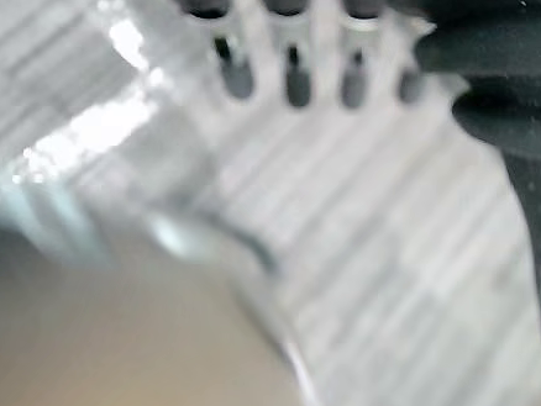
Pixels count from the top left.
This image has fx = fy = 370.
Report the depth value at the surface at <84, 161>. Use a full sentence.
Judging by eye, the surface at <84, 161> is 58.3 cm from the camera.
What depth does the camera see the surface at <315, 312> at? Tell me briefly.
The depth of the surface at <315, 312> is 66.7 cm.
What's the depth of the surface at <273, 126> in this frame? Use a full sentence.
Looking through the camera, the surface at <273, 126> is about 63.0 cm away.
